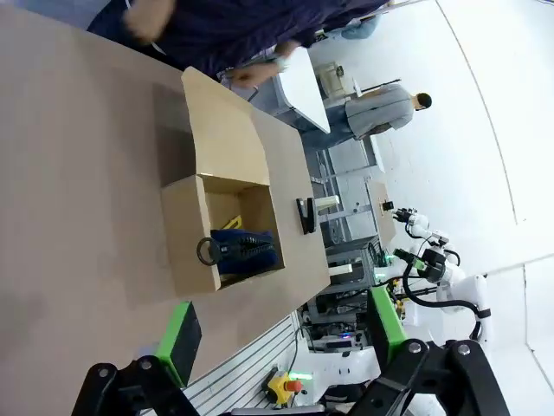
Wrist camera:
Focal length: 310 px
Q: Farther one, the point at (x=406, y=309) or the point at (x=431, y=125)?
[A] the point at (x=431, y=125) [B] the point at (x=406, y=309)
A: A
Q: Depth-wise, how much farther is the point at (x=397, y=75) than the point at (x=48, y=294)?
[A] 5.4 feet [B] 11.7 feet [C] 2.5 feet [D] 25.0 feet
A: B
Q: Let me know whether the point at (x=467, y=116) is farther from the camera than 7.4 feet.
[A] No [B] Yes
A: B
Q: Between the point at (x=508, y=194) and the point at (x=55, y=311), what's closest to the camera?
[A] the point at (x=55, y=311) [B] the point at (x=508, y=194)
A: A
